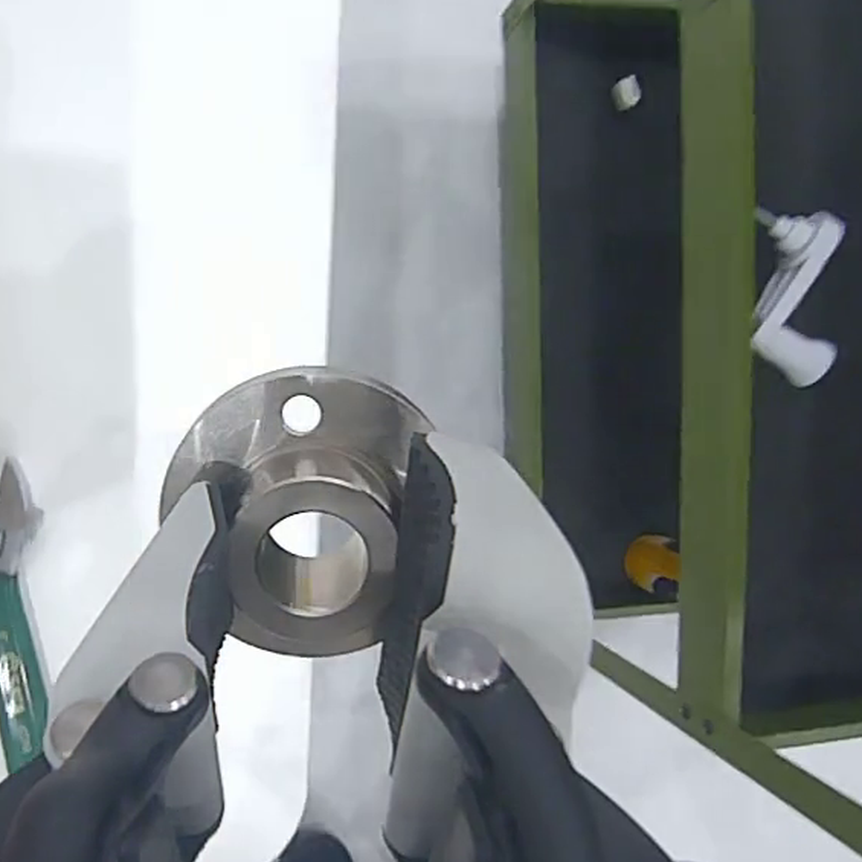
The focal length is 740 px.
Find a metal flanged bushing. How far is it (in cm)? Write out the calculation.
Location: (298, 437)
Edge pixels: (253, 644), (317, 368)
Apparent size = sqrt((317 - 253)^2 + (644 - 368)^2) = 283 px
Actual size: about 5.2 cm
Distance = focal length * actual size / apparent size = 740 * 5.2 / 283 = 13.6 cm
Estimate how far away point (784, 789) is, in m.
0.423
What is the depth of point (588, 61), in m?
0.756
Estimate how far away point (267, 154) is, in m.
0.272
